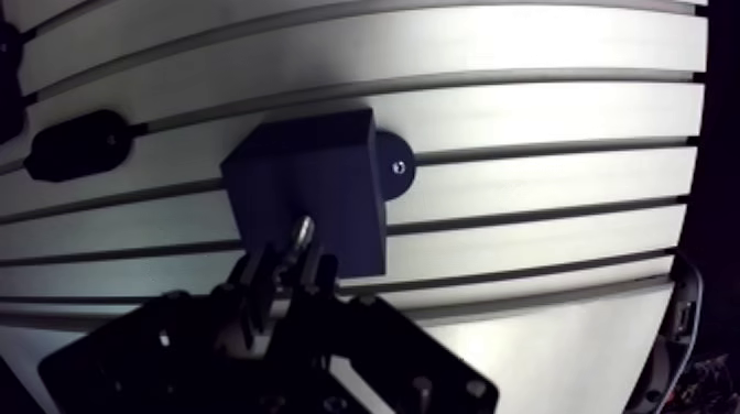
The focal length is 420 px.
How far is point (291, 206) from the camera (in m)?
0.210
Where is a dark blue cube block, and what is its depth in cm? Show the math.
Pixel: (298, 170)
Opposite edges: (232, 209), (379, 191)
Size in the image = sqrt((379 - 232)**2 + (209 - 191)**2) = 148 px
True size ~ 7.7 cm
Depth = focal length * true size / size in the image = 420 * 7.7 / 148 = 21.9 cm
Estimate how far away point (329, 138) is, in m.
0.212
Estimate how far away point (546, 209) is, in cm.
29.1
